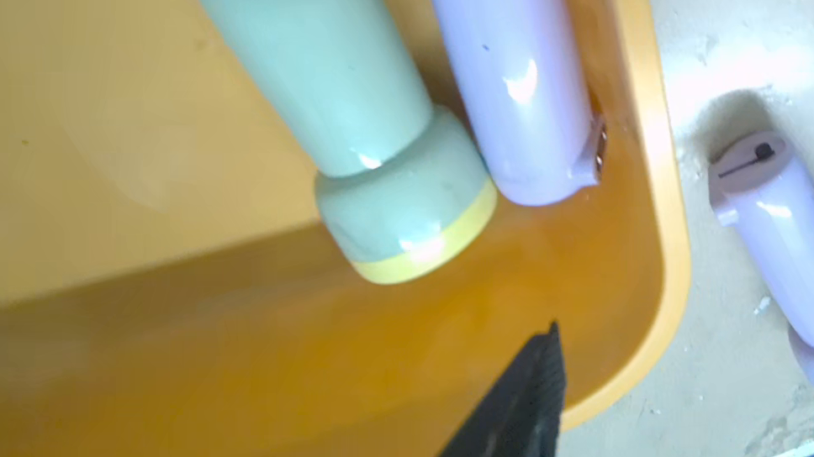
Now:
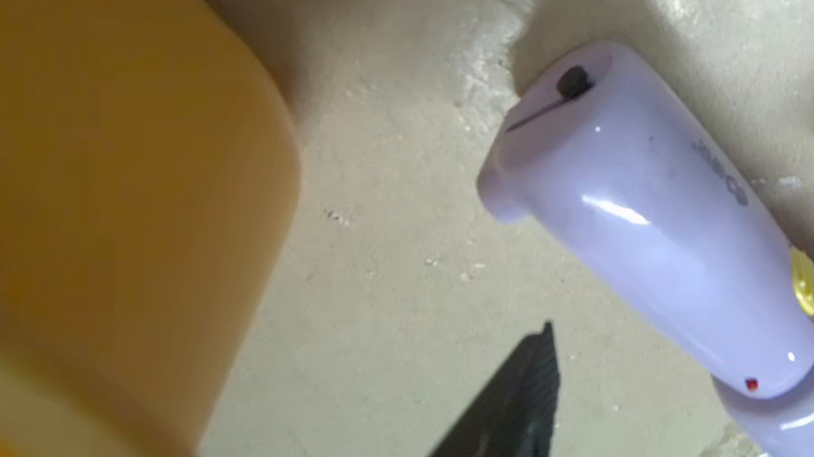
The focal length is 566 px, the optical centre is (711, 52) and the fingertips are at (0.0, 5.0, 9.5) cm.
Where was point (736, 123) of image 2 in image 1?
out of view
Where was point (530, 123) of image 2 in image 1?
[736, 171]
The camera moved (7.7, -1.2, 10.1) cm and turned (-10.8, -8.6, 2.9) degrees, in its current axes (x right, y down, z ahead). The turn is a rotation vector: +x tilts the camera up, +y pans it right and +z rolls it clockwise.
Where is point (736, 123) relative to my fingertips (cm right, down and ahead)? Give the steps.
In image 1: out of view, so can't triangulate
Depth ≈ 13.9 cm
Right of the camera = (x − centre x) × depth / focal length = (736 − 711) × 13.9 / 566 = 0.6 cm
Down from the camera = (y − centre y) × depth / focal length = (123 − 52) × 13.9 / 566 = 1.7 cm
From the fingertips = (right, down, depth) − fingertips = (0.6, 1.7, 13.9) − (0.0, 5.0, 9.5) = (0.6, -3.3, 4.4) cm
Is that point where the fingertips would close? no
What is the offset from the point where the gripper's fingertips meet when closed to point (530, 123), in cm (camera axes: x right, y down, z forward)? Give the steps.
In image 1: (736, 171)
Lens distortion: small
With the camera's turn undone = (736, 171) rotated by (10.8, 8.6, -2.9) degrees = (824, 60)
Shift in x = 824 − 530 = 294 px
Pixels from centre = 824 − 711 = 113 px
Depth = (focal length × move right − pixels from centre × move ahead) / shift = (566 × 7.7 − 113 × 10.1) / 294 = (4358.2 − 1141.3) / 294 = 3216.9 / 294 = 10.9 cm
Right of the camera = (x − centre x) × depth / focal length = (530 − 711) × 10.9 / 566 = -3.5 cm
Down from the camera = (y − centre y) × depth / focal length = (123 − 52) × 10.9 / 566 = 1.4 cm
From the fingertips = (right, down, depth) − fingertips = (-3.5, 1.4, 10.9) − (0.0, 5.0, 9.5) = (-3.5, -3.6, 1.4) cm
Is that point where the fingertips would close? no
